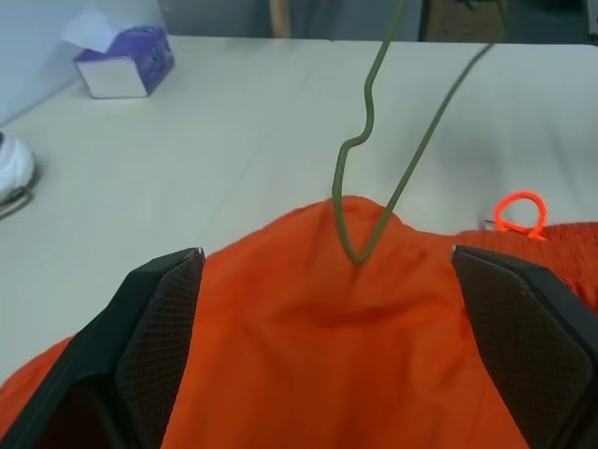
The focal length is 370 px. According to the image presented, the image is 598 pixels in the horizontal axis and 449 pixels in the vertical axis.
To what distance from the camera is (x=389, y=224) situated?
0.238m

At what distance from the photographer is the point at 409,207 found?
0.303 meters

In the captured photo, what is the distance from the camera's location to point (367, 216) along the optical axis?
0.238 meters

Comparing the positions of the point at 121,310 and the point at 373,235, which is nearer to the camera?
the point at 121,310

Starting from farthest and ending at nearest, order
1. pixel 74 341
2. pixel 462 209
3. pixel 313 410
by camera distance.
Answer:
pixel 462 209 → pixel 313 410 → pixel 74 341

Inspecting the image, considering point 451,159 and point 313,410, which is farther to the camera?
point 451,159

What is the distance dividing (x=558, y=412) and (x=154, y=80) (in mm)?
589

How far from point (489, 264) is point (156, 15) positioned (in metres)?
0.860

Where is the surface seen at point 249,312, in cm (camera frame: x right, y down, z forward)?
(-2.9, 5.2, 22.1)

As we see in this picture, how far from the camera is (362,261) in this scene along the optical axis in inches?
8.74

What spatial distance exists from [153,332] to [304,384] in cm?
14.3

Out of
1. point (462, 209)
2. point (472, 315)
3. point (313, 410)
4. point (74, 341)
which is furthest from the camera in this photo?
point (462, 209)

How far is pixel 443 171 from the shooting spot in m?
0.331

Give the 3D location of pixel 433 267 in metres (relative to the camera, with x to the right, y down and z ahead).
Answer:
(0.081, 0.025, 0.221)

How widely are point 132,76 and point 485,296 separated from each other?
1.789 ft

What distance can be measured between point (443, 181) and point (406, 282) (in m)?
0.144

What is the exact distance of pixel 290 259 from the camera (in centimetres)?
23.6

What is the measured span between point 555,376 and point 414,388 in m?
0.135

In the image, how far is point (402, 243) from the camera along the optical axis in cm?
23.0

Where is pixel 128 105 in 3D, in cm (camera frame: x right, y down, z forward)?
(-22.9, -16.3, 49.0)

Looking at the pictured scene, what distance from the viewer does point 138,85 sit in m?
0.508

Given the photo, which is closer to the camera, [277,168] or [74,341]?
[74,341]

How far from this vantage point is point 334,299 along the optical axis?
0.700ft
